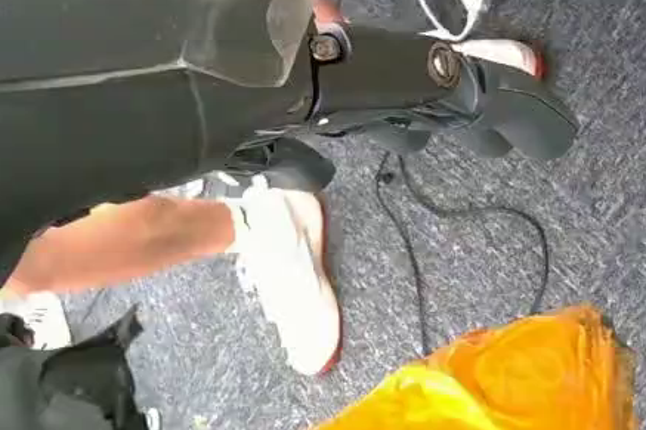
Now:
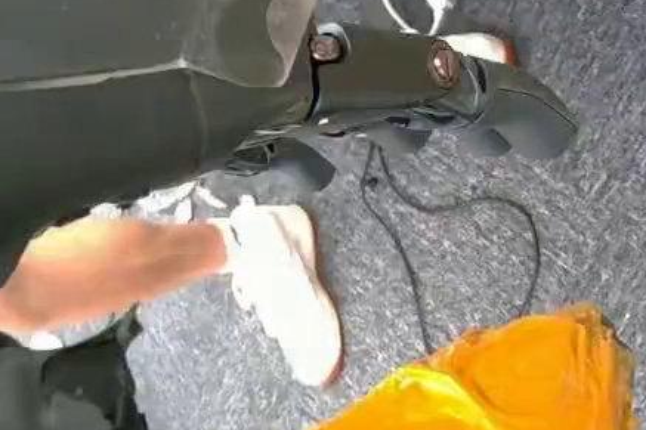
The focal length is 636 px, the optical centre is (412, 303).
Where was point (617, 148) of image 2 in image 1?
[637, 173]
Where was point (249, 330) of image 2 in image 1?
[248, 310]
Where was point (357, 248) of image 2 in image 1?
[365, 242]
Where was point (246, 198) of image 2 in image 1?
[259, 178]
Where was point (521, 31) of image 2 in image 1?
[553, 43]
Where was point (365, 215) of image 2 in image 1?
[377, 209]
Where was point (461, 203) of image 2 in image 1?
[475, 209]
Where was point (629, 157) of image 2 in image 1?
out of view
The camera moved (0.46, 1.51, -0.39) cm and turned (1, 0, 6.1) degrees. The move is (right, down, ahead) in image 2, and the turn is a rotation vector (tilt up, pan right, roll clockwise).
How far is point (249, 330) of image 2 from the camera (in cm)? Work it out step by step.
In image 1: (248, 310)
Lens distortion: small
Without the rotation = (248, 310) rotated by (-1, 0, -6.1) degrees = (250, 338)
Parallax in y = 338 − 330 = 8 px, too small to triangulate
Estimated depth ≈ 101.1 cm
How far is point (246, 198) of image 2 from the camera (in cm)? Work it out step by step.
In image 1: (259, 178)
Lens distortion: small
Without the rotation = (259, 178) rotated by (-1, 0, -6.1) degrees = (248, 206)
Parallax in y = 206 − 198 = 8 px, too small to triangulate
Estimated depth ≈ 102.8 cm
